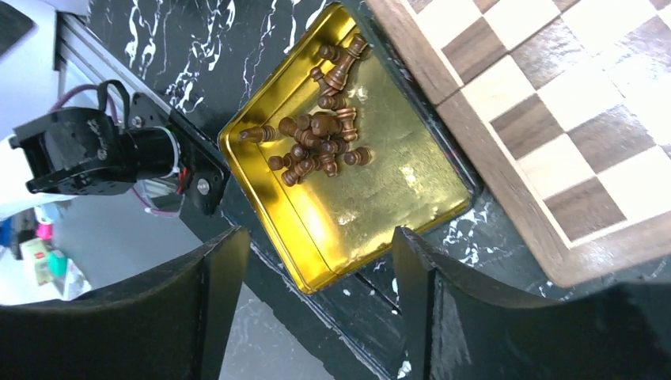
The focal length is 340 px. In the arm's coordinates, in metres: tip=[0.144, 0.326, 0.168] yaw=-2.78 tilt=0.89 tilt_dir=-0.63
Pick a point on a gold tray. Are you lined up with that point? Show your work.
Gold tray: at (329, 218)
Going straight down, the gripper lands at: (427, 189)
Error right in the picture ≈ -0.093 m
Error up in the picture ≈ -0.035 m
Picture right, in the arm's axes = (cos(yaw), sin(yaw)) = (cos(-2.78), sin(-2.78)) = (-0.935, -0.354)
Picture up, in the arm's axes = (-sin(yaw), cos(yaw)) = (0.354, -0.935)
Move = error right × picture right + error up × picture up = -0.093 × (-0.935, -0.354) + (-0.035) × (0.354, -0.935) = (0.075, 0.066) m
Target = tip + move = (0.144, 0.326) + (0.075, 0.066) = (0.219, 0.392) m
Distance to move = √(0.075² + 0.066²) = 0.100 m
Lined up (within 0.02 m)? 0.100 ≥ 0.02, so no
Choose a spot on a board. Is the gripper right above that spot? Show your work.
Board: at (541, 73)
Going straight down, the gripper lands at: (427, 189)
Error right in the picture ≈ 0.072 m
Error up in the picture ≈ 0.078 m
Picture right, in the arm's axes = (cos(yaw), sin(yaw)) = (cos(-2.78), sin(-2.78)) = (-0.935, -0.354)
Picture up, in the arm's axes = (-sin(yaw), cos(yaw)) = (0.354, -0.935)
Move = error right × picture right + error up × picture up = 0.072 × (-0.935, -0.354) + 0.078 × (0.354, -0.935) = (-0.040, -0.098) m
Target = tip + move = (0.144, 0.326) + (-0.040, -0.098) = (0.104, 0.228) m
Distance to move = √((-0.040)² + (-0.098)²) = 0.106 m
Lined up (within 0.02 m)? 0.106 ≥ 0.02, so no
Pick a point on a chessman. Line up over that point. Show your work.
Chessman: at (322, 132)
Going straight down, the gripper lands at: (427, 189)
Error right in the picture ≈ -0.076 m
Error up in the picture ≈ 0.045 m
Picture right, in the arm's axes = (cos(yaw), sin(yaw)) = (cos(-2.78), sin(-2.78)) = (-0.935, -0.354)
Picture up, in the arm's axes = (-sin(yaw), cos(yaw)) = (0.354, -0.935)
Move = error right × picture right + error up × picture up = -0.076 × (-0.935, -0.354) + 0.045 × (0.354, -0.935) = (0.087, -0.015) m
Target = tip + move = (0.144, 0.326) + (0.087, -0.015) = (0.231, 0.311) m
Distance to move = √(0.087² + (-0.015)²) = 0.088 m
Already lined up (within 0.02 m)? 0.088 ≥ 0.02, so no
